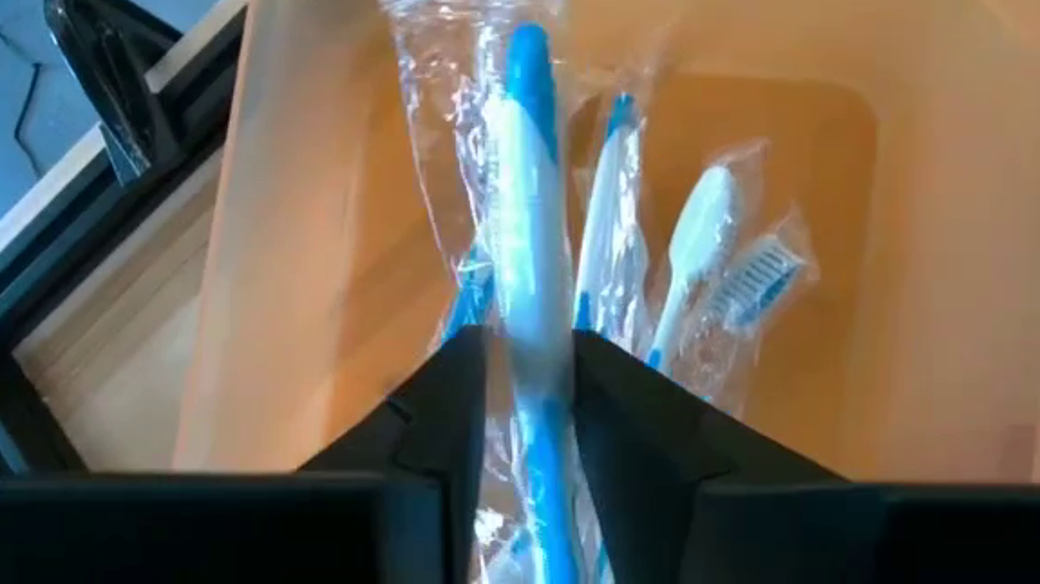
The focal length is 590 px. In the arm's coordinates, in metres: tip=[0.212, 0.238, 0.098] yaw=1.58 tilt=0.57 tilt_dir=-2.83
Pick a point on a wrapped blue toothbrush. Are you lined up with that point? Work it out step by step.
Wrapped blue toothbrush: pixel (529, 358)
Going straight down, the gripper lands at: (527, 365)
Offset right in the image: about 0.001 m
Offset up in the image: about 0.000 m
Image right, in the arm's axes = (cos(yaw), sin(yaw)) = (cos(1.58), sin(1.58)) = (-0.009, 1.000)
Image up, in the arm's axes = (-sin(yaw), cos(yaw)) = (-1.000, -0.009)
Move = offset right * image right + offset up * image up = 0.001 * (-0.009, 1.000) + 0.000 * (-1.000, -0.009) = (0.000, 0.001) m
New position = tip + move = (0.212, 0.238) + (0.000, 0.001) = (0.212, 0.239) m
Distance to move = sqrt(0.000^2 + 0.001^2) = 0.001 m
Lined up (within 0.02 m)? 0.001 < 0.02, so yes
